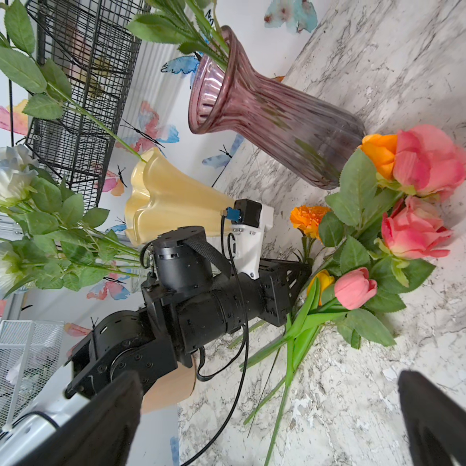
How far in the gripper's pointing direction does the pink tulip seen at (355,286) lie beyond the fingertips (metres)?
0.171 metres.
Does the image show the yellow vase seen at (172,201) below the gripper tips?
No.
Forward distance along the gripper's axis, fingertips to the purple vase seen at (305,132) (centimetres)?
27.1 centimetres.
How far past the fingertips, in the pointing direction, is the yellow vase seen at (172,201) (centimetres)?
30.6 centimetres.
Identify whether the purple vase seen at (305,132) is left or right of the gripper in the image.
Right.
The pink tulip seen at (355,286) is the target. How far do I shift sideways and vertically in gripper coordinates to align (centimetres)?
9.6 centimetres right, then 8.3 centimetres down.
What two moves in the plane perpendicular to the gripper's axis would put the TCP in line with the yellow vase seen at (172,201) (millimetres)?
136 millimetres left, then 43 millimetres down.
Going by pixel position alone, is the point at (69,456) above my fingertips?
No.
